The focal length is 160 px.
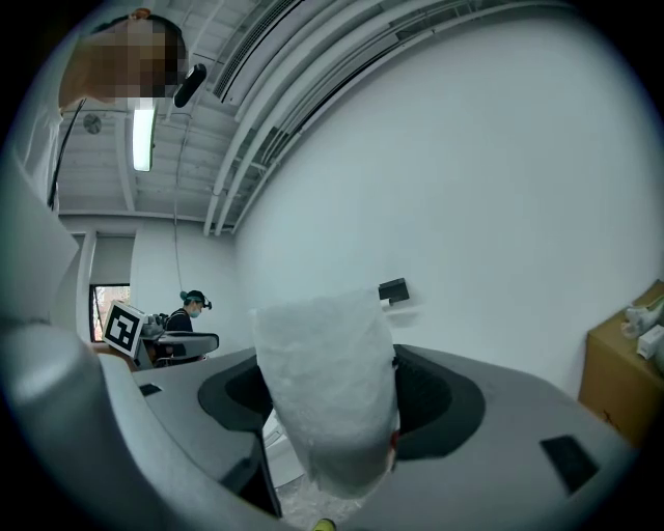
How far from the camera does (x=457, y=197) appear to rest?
52.9 centimetres

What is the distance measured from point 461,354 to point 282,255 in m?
1.41

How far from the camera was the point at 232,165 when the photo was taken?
1.57 meters

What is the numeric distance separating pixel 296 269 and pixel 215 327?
1715 mm

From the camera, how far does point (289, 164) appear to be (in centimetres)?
136.4

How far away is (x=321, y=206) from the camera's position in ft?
3.47

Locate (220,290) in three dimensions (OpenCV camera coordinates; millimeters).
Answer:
(-1708, 382, 2062)

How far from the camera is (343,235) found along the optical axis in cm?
92.5

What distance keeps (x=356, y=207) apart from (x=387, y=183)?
0.22 m

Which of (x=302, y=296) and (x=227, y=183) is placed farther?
(x=227, y=183)

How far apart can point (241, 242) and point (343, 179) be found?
6.475 ft

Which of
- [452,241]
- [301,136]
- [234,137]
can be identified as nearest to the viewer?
[452,241]

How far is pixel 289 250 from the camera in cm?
130.0

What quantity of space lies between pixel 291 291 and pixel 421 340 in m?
1.01

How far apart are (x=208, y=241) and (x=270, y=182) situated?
5.035ft

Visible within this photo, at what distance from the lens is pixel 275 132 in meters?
1.24

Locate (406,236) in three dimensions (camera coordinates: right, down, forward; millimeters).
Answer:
(341, -135, 684)

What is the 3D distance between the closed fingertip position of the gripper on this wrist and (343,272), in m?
0.82

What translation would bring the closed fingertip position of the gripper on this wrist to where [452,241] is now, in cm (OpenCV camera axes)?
(50.3, -15.5, 44.5)

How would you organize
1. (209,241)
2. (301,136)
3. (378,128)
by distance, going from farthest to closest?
(209,241), (301,136), (378,128)

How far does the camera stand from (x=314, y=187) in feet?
3.64

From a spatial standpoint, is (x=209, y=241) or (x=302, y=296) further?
(x=209, y=241)

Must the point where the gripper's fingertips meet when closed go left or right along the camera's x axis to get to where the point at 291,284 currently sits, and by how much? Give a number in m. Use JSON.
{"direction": "left", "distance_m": 0.346}

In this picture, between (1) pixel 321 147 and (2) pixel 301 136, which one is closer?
(1) pixel 321 147

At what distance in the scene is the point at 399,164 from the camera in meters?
0.69

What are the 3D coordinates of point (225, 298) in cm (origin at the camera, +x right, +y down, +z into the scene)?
(-162.8, 49.2, 207.7)

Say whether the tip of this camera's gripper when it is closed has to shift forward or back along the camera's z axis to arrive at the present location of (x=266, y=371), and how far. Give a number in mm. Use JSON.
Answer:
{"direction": "back", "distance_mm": 35}
